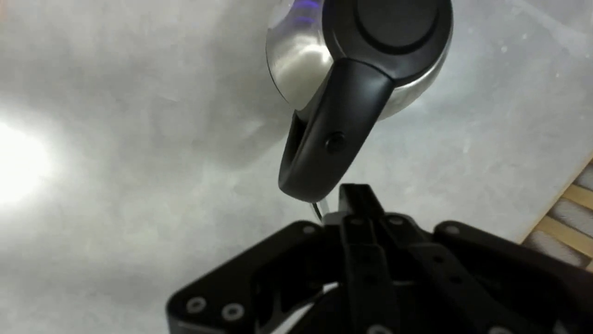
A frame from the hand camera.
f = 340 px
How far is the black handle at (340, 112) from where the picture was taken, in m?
That's 0.220 m.
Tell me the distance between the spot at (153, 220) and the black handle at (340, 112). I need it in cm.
Approximately 35.3 cm.
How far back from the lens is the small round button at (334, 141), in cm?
It's roughly 22.5 cm from the lens.
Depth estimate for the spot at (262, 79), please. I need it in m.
The spot at (262, 79) sits about 0.428 m away.
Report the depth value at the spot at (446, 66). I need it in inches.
Looks like 17.6 in.
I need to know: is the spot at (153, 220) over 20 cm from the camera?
Yes.
